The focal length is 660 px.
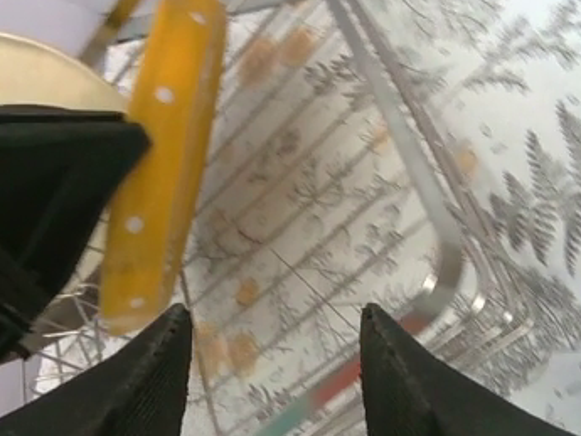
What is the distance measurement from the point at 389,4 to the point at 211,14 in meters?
0.12

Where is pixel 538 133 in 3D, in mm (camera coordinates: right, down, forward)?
(112, -38, 302)

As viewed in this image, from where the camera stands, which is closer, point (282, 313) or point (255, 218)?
point (282, 313)

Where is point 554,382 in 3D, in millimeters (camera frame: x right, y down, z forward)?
(110, 68, 273)

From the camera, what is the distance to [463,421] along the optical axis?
0.270 ft

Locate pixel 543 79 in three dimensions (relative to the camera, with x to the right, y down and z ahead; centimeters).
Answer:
(11.6, -6.3, 30.5)

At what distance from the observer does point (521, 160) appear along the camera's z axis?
304 millimetres

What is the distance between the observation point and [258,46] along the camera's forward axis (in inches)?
18.41

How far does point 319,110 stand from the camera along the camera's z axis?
0.41 meters

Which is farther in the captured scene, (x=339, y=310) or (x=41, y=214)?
(x=339, y=310)

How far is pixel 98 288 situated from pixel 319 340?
0.426 feet

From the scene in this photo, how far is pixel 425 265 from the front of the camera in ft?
1.08

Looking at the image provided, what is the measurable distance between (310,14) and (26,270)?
0.925 ft

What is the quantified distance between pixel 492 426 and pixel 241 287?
352mm

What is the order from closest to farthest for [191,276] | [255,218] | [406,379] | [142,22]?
[406,379]
[255,218]
[191,276]
[142,22]

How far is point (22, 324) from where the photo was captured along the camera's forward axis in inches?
8.13

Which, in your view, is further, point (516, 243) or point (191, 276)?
point (191, 276)

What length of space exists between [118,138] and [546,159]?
0.605 feet

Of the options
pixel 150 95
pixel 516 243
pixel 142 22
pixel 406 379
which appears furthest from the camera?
pixel 142 22

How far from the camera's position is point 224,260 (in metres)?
0.45

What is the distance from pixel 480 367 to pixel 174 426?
20.6 cm

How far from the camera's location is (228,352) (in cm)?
42.5

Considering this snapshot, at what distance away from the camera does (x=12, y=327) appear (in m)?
0.20
